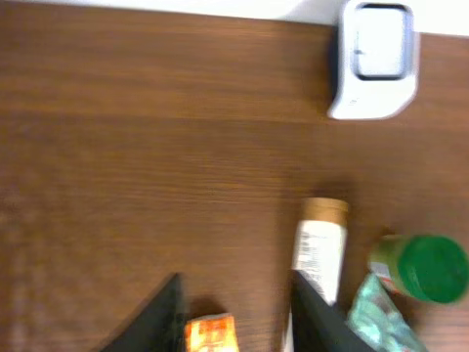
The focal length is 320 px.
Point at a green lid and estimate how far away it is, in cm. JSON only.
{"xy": [435, 264], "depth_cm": 30.9}
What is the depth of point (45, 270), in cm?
34.5
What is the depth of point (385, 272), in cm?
34.9
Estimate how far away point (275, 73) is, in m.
0.426
